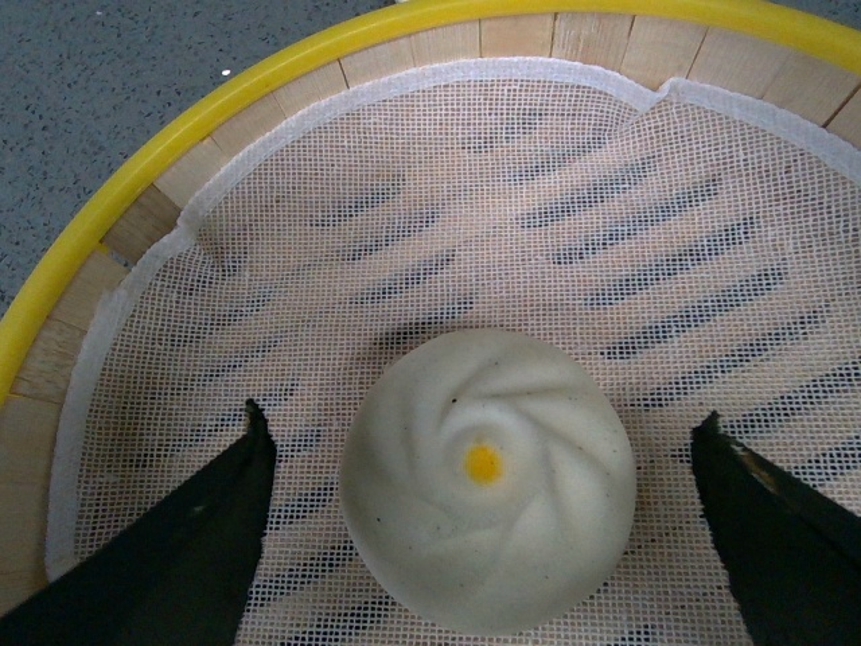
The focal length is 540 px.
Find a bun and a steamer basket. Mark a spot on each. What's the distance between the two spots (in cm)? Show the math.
Bun: at (483, 486), depth ≈ 8.6 cm
Steamer basket: at (150, 216), depth ≈ 12.3 cm
Gap in the image plane ≈ 8.9 cm
Depth gap = 12.3 - 8.6 = 3.7 cm
Distance = √(gap in the image plane² + depth gap²) = √(8.9² + 3.7²) = 9.6 cm
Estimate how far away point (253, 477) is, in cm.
8.6
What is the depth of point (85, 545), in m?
0.115
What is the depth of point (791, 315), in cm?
12.3
